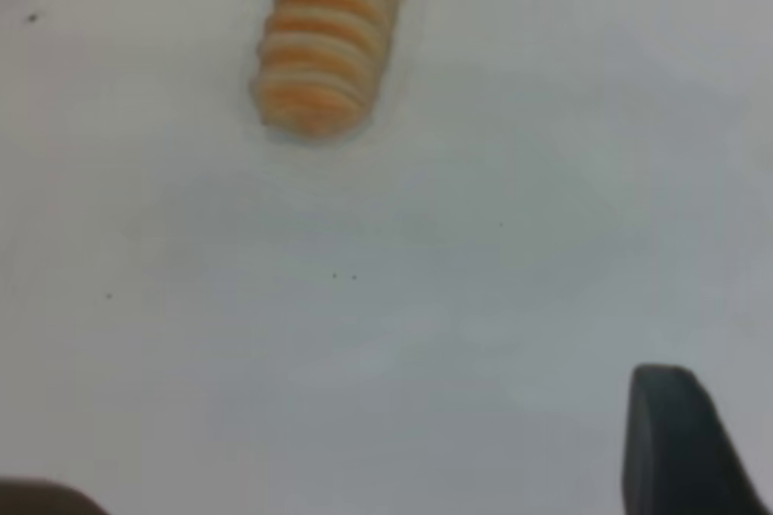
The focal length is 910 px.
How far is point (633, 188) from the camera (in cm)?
46.7
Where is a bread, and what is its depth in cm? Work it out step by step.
Position in the image: (327, 36)
Endpoints: (275, 2), (391, 29)
Size in pixels = √((391 - 275)² + (29 - 2)²) = 119 px
Actual size ≈ 6.1 cm
Depth = focal length × actual size / size in pixels = 910 × 6.1 / 119 = 46.6 cm
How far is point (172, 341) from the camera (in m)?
0.427
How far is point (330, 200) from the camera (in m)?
0.460
